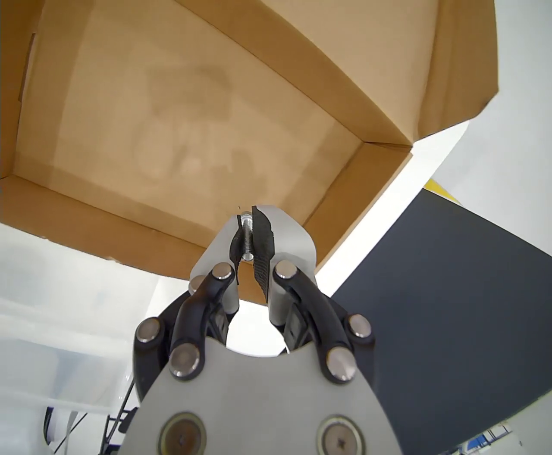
How much farther into the scene does point (x=414, y=266) lie than point (x=292, y=122)?
A) 8.3 cm B) 15.5 cm C) 54.0 cm D) 28.9 cm
=> C)
For point (x=474, y=149) and point (x=37, y=170), which is farther from the camera?
A) point (x=37, y=170) B) point (x=474, y=149)
=> B)
Depth order question: does point (x=257, y=21) come after point (x=255, y=139) going away from the camera?
A) No B) Yes
=> A)
Can you tell how far point (x=451, y=405) is from the camera?
A) 12.1 cm B) 6.0 cm C) 24.4 cm D) 49.3 cm
=> D)
